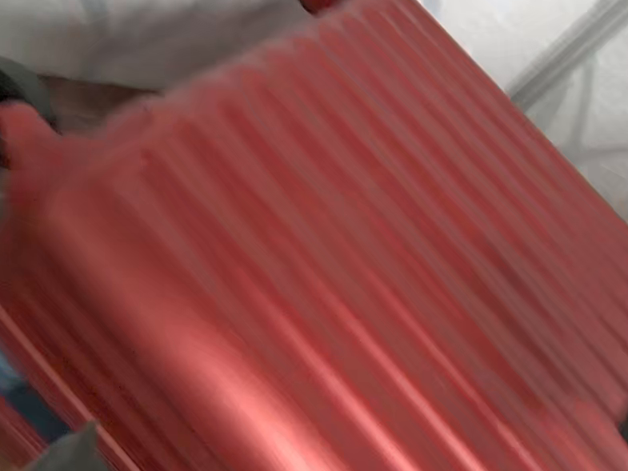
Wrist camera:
**Question:** If you measured straight from the point at (575, 69) to the point at (20, 174) with a ruler, what would you get?
**Answer:** About 749 mm

**Question:** If you measured straight from the point at (6, 161) to the point at (290, 404) with a ruler, what would you get?
**Answer:** About 171 mm

**Question:** If you measured straight from the point at (327, 442) to the point at (591, 11) with a ruler, what would you get?
**Answer:** About 699 mm

**Question:** What distance separates the point at (575, 69) from the camera?
**Answer:** About 750 mm

